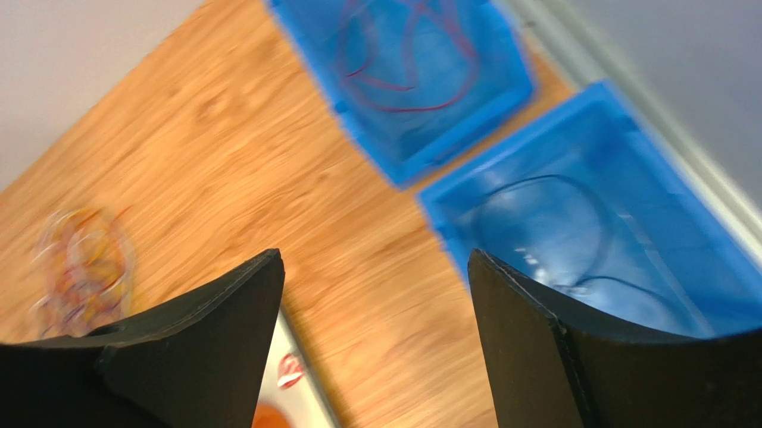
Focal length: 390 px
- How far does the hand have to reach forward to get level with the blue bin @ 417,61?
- 0.315 metres.
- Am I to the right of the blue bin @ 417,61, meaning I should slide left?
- Nope.
